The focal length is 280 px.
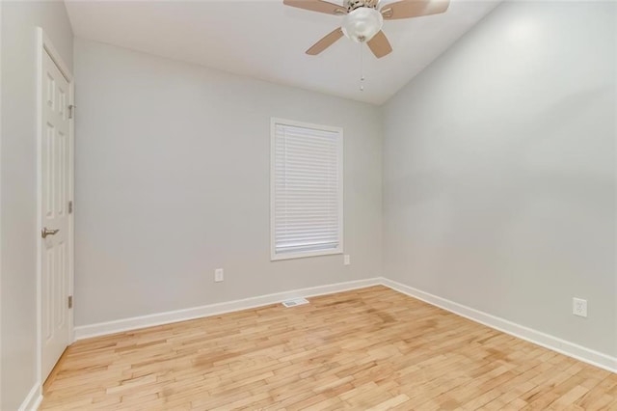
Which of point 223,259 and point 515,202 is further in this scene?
point 223,259

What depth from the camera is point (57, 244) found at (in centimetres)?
205

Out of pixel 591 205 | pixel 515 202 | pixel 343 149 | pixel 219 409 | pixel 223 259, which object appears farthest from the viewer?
pixel 343 149

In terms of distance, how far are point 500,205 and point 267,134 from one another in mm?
2492

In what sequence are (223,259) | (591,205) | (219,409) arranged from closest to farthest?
1. (219,409)
2. (591,205)
3. (223,259)

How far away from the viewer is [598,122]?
2.05m

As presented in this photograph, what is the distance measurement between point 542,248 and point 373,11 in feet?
7.50

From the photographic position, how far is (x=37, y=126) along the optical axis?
5.54ft

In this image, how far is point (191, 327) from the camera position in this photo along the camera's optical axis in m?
2.65

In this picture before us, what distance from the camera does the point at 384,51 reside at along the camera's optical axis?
221 centimetres

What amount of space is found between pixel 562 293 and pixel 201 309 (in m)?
3.21

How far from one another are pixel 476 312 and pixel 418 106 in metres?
2.40

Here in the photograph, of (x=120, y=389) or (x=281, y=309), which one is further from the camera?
(x=281, y=309)

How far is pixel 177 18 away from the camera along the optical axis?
234 centimetres

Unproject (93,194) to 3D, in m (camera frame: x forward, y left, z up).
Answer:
(2.45, 1.88, 0.10)

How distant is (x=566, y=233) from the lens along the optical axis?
2219 mm

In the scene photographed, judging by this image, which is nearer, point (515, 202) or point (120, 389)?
point (120, 389)

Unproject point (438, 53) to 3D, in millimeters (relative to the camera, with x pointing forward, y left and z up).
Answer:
(3162, -1456, 1705)

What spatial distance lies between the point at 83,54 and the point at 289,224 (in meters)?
2.50

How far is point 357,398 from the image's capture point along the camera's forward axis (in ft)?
5.51

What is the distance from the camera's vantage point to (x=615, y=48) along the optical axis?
1977 mm

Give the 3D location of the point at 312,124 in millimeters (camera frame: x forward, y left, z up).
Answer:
(3516, -54, 1005)

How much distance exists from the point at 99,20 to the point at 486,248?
397cm
